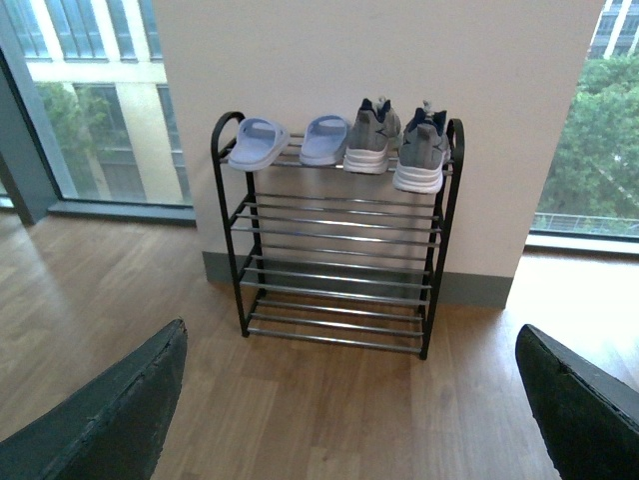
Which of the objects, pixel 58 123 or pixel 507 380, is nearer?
pixel 507 380

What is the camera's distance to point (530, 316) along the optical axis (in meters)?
1.16

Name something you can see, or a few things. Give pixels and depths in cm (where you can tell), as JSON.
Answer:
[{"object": "shoe rack", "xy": [338, 241]}, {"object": "outermost sneaker", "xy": [421, 150], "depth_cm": 70.2}]

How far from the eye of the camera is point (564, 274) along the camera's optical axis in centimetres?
132.4

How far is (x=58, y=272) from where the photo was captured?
142.0cm

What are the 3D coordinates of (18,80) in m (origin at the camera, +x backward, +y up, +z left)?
(-1.437, 0.598, 1.098)

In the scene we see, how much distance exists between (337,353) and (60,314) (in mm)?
876

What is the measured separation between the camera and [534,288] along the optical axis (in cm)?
126.5

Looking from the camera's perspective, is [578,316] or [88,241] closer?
[578,316]

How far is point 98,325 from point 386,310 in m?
0.86

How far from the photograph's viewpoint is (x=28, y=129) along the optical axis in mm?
1548

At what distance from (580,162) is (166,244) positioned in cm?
148.1

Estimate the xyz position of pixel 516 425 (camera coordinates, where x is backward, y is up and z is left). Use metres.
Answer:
(-0.872, -0.400, -0.436)

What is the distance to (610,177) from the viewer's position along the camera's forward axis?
1240 mm

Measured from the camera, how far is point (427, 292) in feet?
3.57

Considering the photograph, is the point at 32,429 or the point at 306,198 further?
the point at 306,198

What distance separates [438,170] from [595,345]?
2.471ft

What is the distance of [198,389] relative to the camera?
0.98 metres
